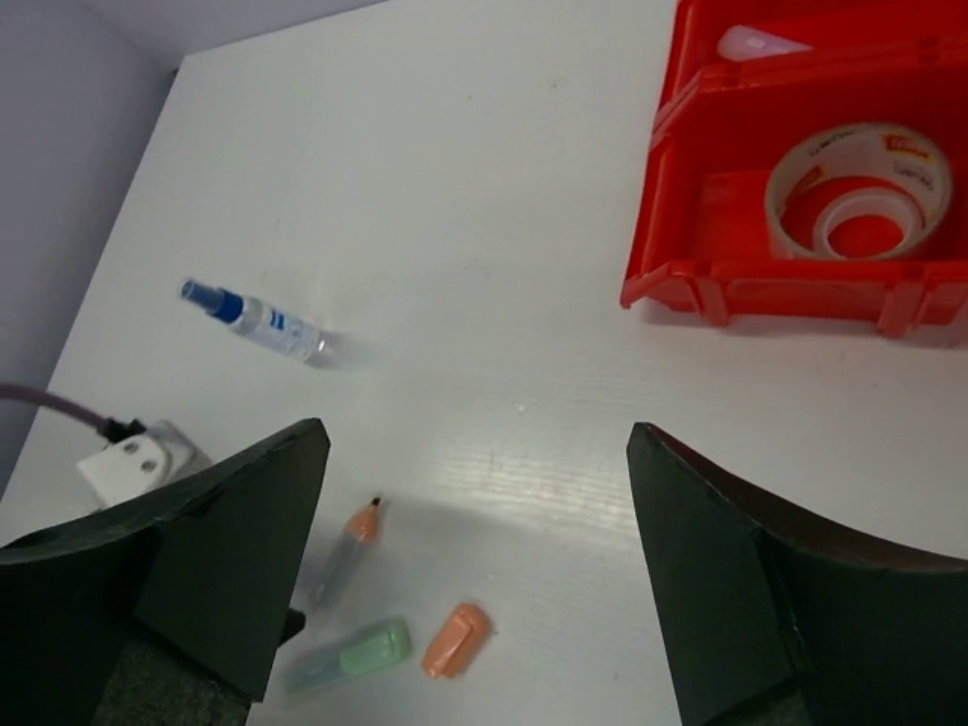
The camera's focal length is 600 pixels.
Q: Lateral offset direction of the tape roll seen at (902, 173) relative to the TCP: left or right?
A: With the gripper as reference, the tape roll seen at (902, 173) sits to the right.
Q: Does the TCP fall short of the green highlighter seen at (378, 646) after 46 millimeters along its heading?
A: Nope
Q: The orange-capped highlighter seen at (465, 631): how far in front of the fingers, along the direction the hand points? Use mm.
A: Along the gripper's pointing direction, the orange-capped highlighter seen at (465, 631) lies ahead of the fingertips by 22 millimeters.
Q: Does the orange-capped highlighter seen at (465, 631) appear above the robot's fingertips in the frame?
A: Nope.
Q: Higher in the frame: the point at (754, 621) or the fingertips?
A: In the frame, the fingertips appear higher than the point at (754, 621).
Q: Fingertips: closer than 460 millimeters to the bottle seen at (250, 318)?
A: Yep
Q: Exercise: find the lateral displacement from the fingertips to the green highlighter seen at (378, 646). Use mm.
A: Compared with the fingertips, the green highlighter seen at (378, 646) sits off to the side by 70 millimeters to the left.
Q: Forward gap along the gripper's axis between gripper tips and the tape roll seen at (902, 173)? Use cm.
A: Measured along the approach axis, the fingertips are short of the tape roll seen at (902, 173) by 20.4 centimeters.
